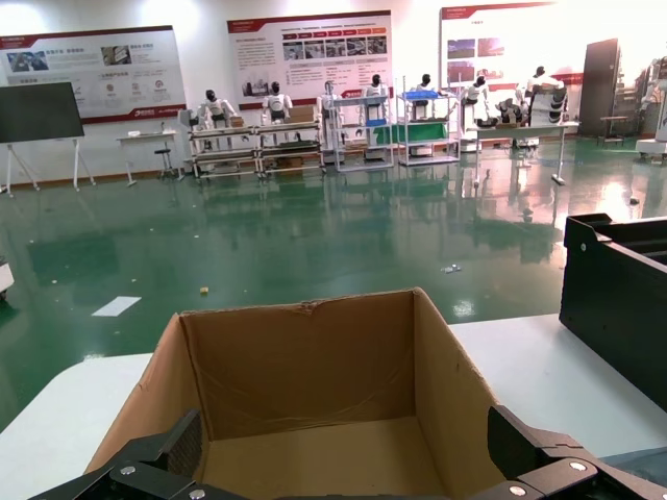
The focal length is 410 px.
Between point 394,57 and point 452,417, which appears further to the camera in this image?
point 394,57

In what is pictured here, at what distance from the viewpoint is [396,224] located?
404.9cm

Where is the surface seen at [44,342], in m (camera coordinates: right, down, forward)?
(-1.760, 0.579, 2.485)

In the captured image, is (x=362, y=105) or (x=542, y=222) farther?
(x=362, y=105)

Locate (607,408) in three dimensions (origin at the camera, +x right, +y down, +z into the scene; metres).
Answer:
(0.304, 0.177, 0.445)

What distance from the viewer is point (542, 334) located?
58.5 cm

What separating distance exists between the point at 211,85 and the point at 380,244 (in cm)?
493.9

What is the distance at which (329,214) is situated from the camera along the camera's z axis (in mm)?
4564

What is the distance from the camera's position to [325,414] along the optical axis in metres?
0.445

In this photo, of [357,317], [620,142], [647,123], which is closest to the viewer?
[357,317]

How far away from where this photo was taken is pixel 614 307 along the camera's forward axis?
1.607 feet

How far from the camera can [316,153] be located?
21.071 feet

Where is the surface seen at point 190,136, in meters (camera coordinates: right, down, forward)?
(-2.239, -1.769, 6.492)

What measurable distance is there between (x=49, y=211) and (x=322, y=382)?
256.25 inches

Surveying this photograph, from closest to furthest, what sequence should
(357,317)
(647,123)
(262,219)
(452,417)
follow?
(452,417), (357,317), (262,219), (647,123)

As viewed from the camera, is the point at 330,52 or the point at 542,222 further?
the point at 330,52

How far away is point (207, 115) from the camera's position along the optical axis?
21.743 ft

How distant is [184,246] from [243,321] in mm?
3787

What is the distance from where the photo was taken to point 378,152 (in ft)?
22.146

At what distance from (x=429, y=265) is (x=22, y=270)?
3.566 metres

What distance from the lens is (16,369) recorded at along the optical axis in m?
2.246

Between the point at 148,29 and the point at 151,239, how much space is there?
4.078 meters

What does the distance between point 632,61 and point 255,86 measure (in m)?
5.940
